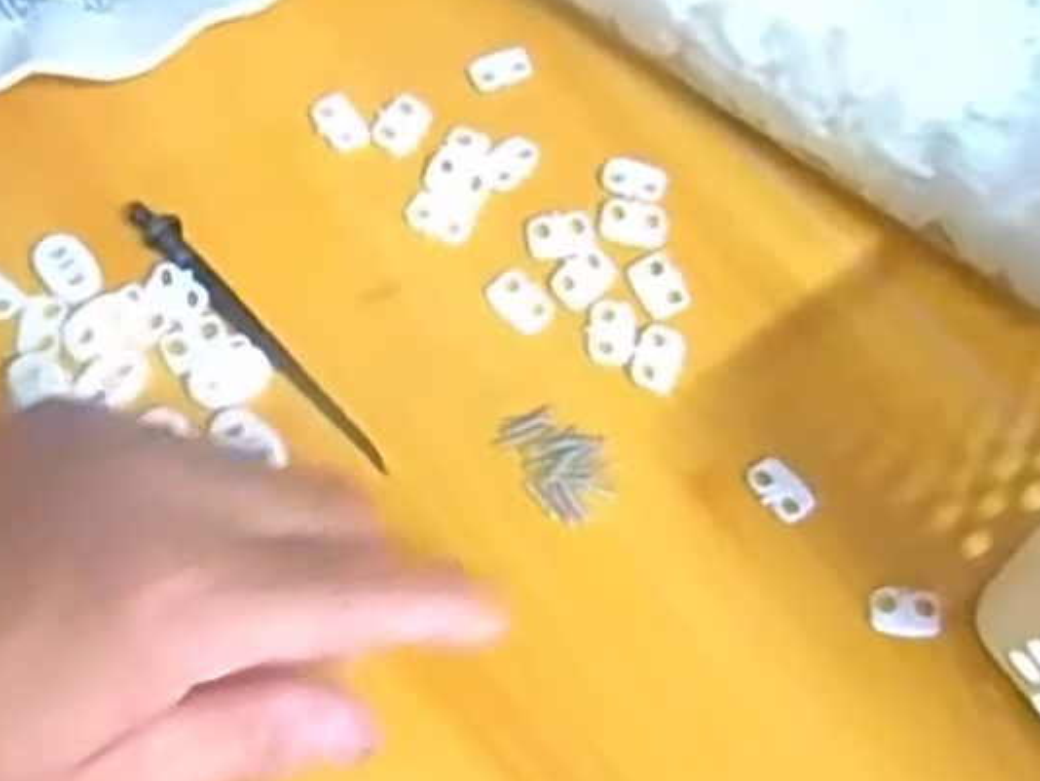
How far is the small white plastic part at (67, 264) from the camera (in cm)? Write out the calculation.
Edges: (41, 238), (92, 296)
Real size parallel to the image plane ≈ 2.2 cm
Size in pixels = √((92 − 41)² + (296 − 238)²) = 77 px
Focal length ≈ 1480 px
Distance from the camera = focal length × real size ÷ size in pixels = 1480 × 2.2 ÷ 77 = 42.3 cm
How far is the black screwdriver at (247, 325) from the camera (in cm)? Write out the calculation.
Edges: (128, 203), (384, 459)
Real size parallel to the image plane ≈ 10.0 cm
Size in pixels = √((384 − 128)² + (459 − 203)²) = 362 px
Distance from the camera = focal length × real size ÷ size in pixels = 1480 × 10.0 ÷ 362 = 40.9 cm
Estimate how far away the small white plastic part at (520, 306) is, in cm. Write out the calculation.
Edges: (494, 277), (546, 326)
Real size parallel to the image plane ≈ 2.0 cm
Size in pixels = √((546 − 494)² + (326 − 277)²) = 71 px
Distance from the camera = focal length × real size ÷ size in pixels = 1480 × 2.0 ÷ 71 = 41.7 cm
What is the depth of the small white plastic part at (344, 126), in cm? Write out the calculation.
Edges: (320, 98), (358, 150)
Real size parallel to the image plane ≈ 1.9 cm
Size in pixels = √((358 − 320)² + (150 − 98)²) = 64 px
Distance from the camera = focal length × real size ÷ size in pixels = 1480 × 1.9 ÷ 64 = 43.9 cm
